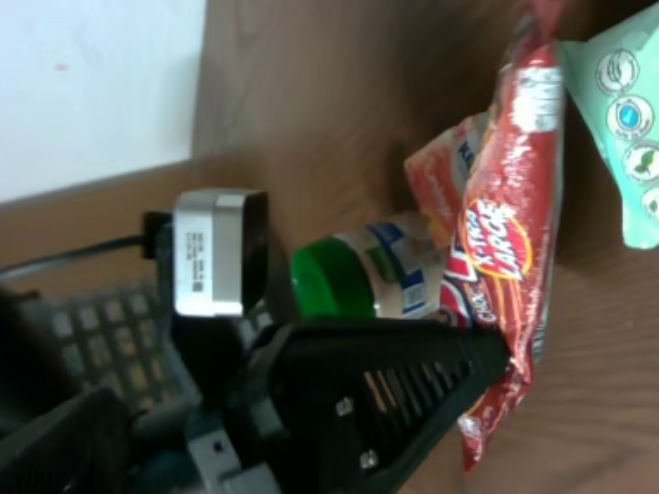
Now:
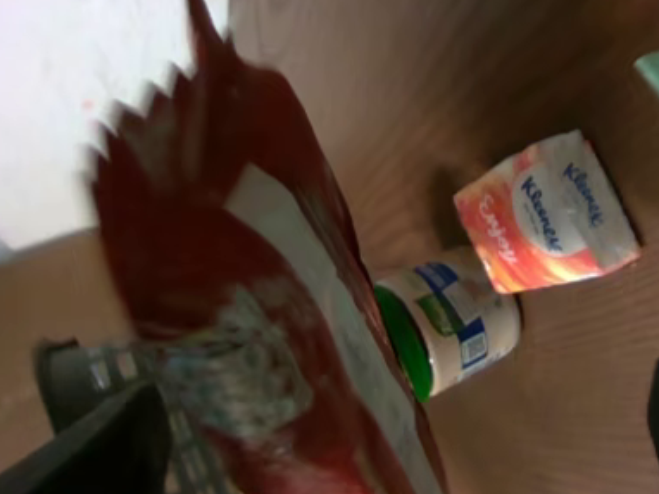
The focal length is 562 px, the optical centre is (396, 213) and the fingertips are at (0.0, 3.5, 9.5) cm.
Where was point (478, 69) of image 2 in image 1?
[427, 59]
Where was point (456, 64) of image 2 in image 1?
[410, 54]
